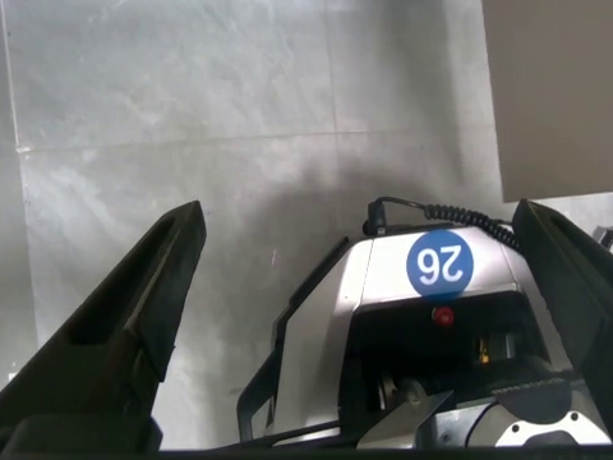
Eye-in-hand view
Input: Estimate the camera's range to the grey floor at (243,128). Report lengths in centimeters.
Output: Around 76.7 cm
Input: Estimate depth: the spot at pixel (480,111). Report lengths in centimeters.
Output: Around 81.7 cm
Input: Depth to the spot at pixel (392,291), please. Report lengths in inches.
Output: Around 20.9 in
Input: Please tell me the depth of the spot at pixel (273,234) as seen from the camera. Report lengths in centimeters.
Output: Around 77.3 cm
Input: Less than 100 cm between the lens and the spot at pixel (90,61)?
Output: Yes
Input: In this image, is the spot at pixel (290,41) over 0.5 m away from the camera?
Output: Yes
